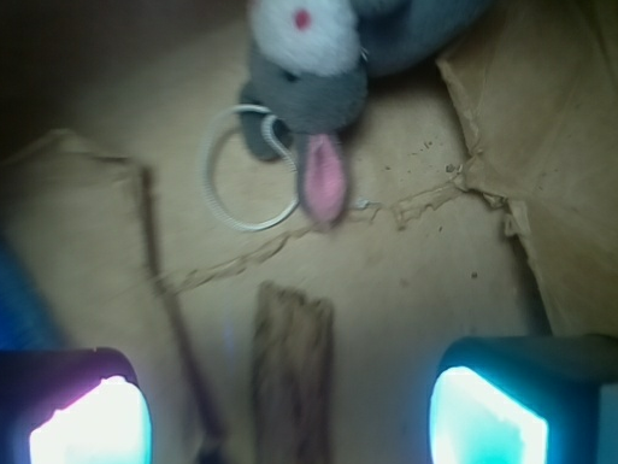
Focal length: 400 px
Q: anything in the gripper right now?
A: No, the fingers are apart with nothing held between them.
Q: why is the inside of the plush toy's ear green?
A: It's pink, not green.
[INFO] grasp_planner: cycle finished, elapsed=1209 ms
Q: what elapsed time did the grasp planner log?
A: It logged 1209 ms.
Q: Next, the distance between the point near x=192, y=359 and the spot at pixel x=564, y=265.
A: Estimated: 0.115m.
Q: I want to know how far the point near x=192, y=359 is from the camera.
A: 0.122m, roughly.
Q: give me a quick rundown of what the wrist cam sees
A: A grey and white plush toy with a loop of cord lies at the top of the view, on what looks like torn brown cardboard. A rough brown strip sits near the bottom centre, with brightly lit gripper fingers on either side. There's a bit of something blue at the left edge.
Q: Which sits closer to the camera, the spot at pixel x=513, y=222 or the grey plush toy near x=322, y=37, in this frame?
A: The closer one is the grey plush toy near x=322, y=37.
